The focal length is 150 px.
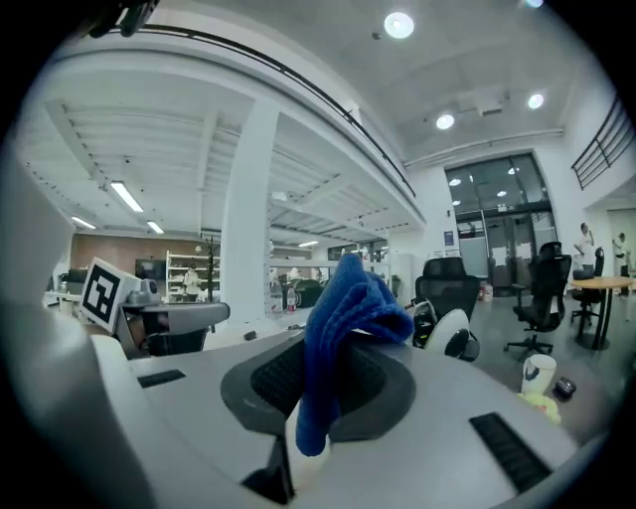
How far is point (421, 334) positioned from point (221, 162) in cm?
301.4

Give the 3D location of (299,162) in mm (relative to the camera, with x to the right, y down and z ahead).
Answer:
(-334, -1366, 1972)

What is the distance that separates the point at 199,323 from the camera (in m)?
0.132

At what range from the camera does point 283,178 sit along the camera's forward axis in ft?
7.615

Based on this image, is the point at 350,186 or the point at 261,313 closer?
the point at 261,313

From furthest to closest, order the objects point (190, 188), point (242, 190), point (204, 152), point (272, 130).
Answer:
point (190, 188) > point (204, 152) > point (272, 130) > point (242, 190)

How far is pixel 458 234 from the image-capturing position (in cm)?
375.9

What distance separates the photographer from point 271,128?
2.893 feet

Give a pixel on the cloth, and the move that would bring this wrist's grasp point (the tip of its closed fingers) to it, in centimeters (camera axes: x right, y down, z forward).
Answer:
[342, 327], offset (1.8, -1.3, -2.9)

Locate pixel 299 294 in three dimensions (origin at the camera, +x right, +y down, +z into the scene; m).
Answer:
(-0.202, 0.346, 1.291)

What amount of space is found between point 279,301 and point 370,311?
3.376ft

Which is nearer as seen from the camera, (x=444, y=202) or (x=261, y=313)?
(x=261, y=313)

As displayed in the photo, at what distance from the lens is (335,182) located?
7.687 ft

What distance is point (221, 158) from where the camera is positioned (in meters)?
1.647

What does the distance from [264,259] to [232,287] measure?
0.242 meters

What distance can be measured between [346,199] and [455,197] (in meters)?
4.041

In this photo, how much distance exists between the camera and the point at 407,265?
456.9 centimetres

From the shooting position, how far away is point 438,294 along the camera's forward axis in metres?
0.952
